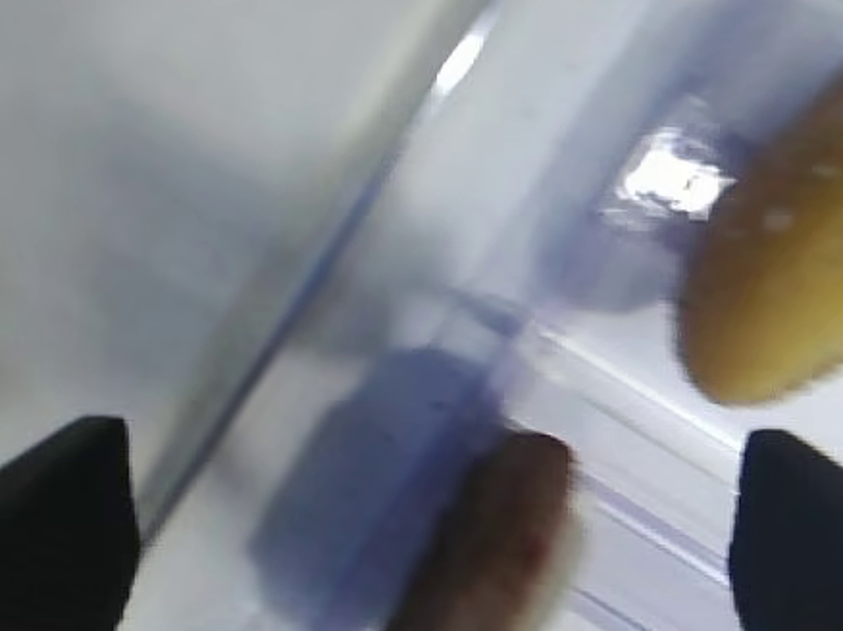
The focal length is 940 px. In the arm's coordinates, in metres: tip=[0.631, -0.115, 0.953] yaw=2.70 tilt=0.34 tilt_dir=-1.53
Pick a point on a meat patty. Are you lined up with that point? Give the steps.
Meat patty: at (462, 599)
Going straight down, the gripper lands at: (523, 329)
Error right in the image ≈ -0.006 m
Error up in the image ≈ -0.045 m
Image right, in the arm's axes = (cos(yaw), sin(yaw)) = (cos(2.70), sin(2.70)) = (-0.904, 0.427)
Image up, in the arm's axes = (-sin(yaw), cos(yaw)) = (-0.427, -0.904)
Move = error right × image right + error up × image up = -0.006 × (-0.904, 0.427) + (-0.045) × (-0.427, -0.904) = (0.025, 0.038) m
Target = tip + move = (0.631, -0.115) + (0.025, 0.038) = (0.656, -0.077) m
Distance to move = √(0.025² + 0.038²) = 0.045 m
Lined up (within 0.02 m)? 0.045 ≥ 0.02, so no
